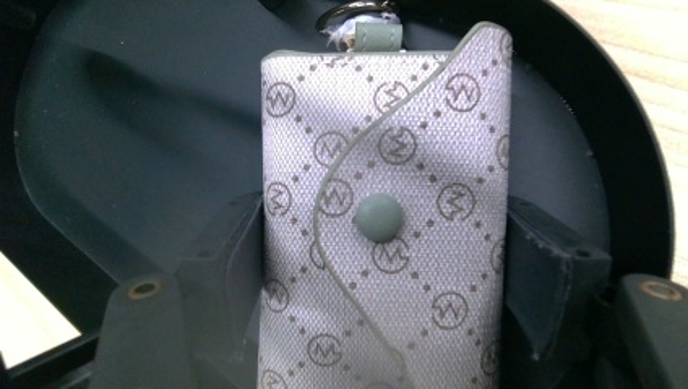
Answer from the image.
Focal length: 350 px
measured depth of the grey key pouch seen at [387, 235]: 7.6 cm
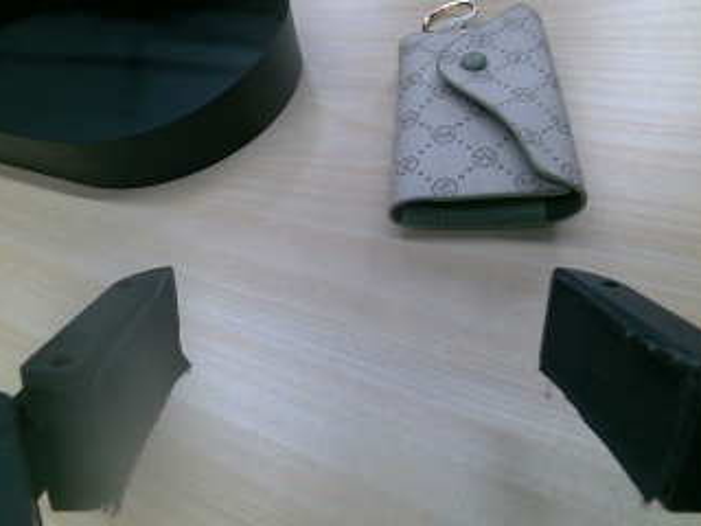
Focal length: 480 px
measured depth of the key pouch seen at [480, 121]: 17.8 cm
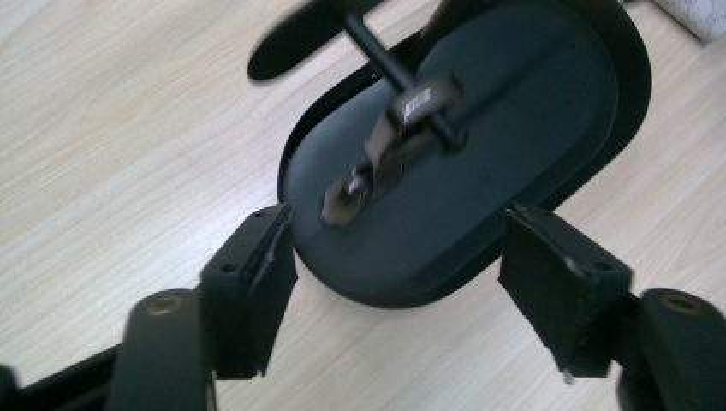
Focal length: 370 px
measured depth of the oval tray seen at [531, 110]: 28.4 cm
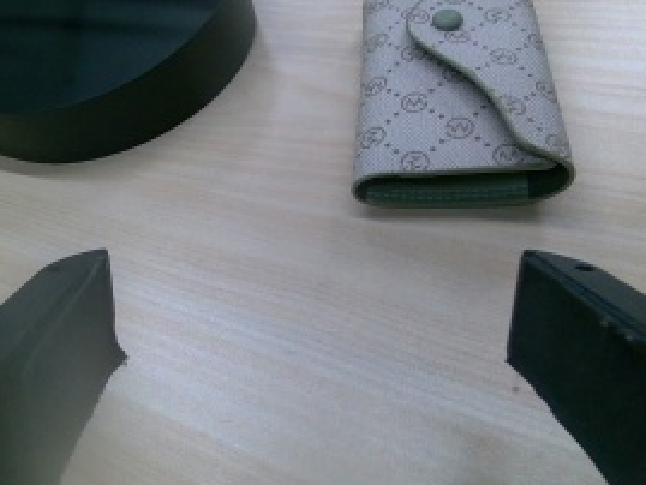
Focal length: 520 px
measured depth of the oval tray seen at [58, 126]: 19.6 cm
